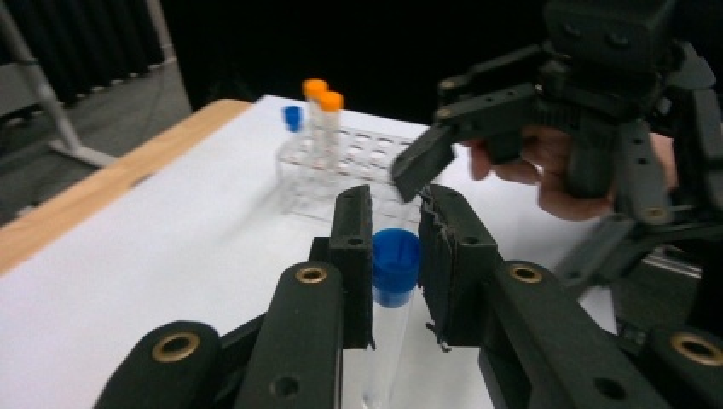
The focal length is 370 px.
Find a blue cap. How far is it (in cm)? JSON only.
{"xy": [394, 241], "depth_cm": 9.3}
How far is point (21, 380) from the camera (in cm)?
25.6
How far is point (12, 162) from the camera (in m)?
1.553
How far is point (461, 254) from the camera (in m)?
0.074
